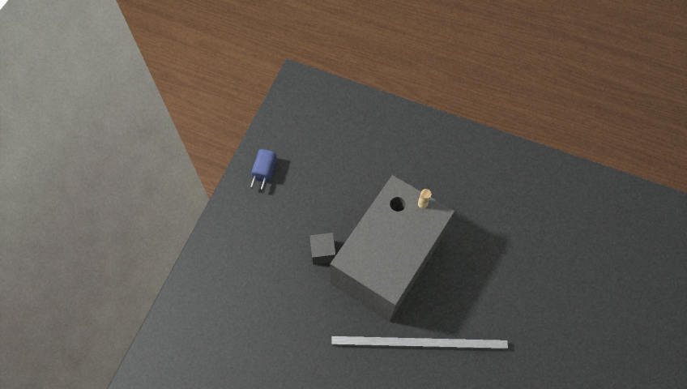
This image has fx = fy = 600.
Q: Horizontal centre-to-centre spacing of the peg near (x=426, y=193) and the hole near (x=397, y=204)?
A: 2.7 cm.
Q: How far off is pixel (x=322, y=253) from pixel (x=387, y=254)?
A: 8.7 cm.
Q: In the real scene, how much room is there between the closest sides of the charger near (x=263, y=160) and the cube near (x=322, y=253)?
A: 8.8 cm.
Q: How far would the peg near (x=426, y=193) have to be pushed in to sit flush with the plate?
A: 2.6 cm.
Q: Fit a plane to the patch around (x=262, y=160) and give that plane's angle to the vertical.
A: 88 degrees.
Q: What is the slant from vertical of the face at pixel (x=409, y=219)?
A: 90 degrees.
